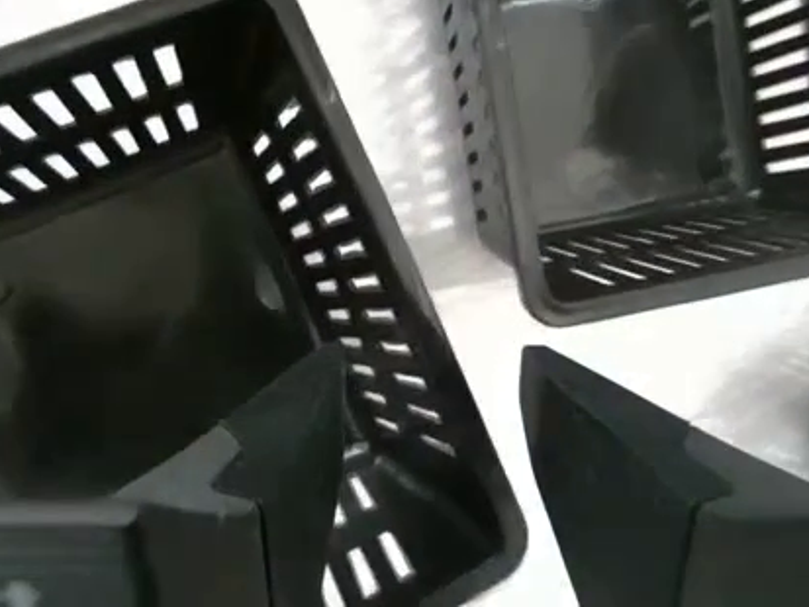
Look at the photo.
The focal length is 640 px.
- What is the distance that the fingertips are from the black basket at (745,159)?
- Around 15.4 cm to the black basket at (745,159).
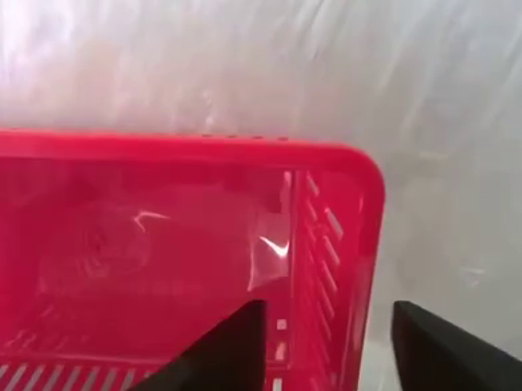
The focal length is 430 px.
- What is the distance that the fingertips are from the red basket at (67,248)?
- Around 9.8 cm to the red basket at (67,248).
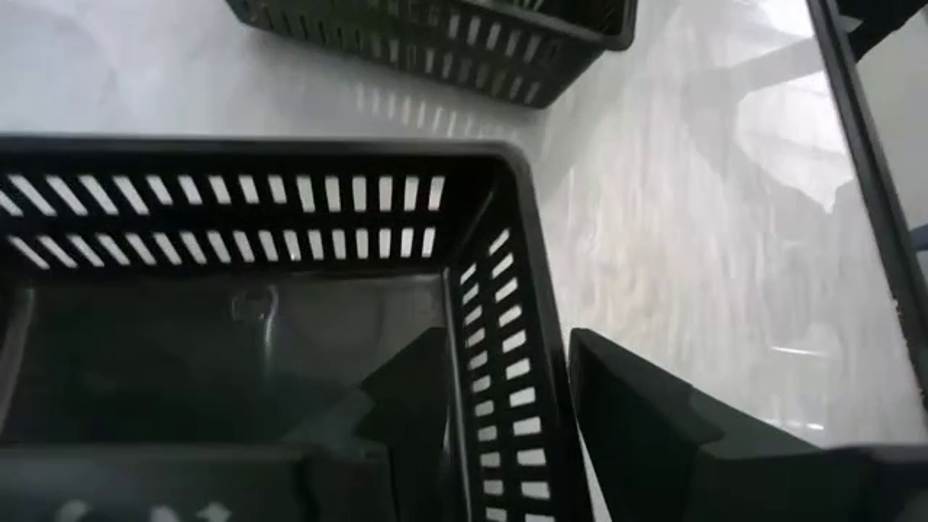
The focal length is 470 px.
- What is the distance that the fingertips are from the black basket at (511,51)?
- Around 10.3 cm to the black basket at (511,51).
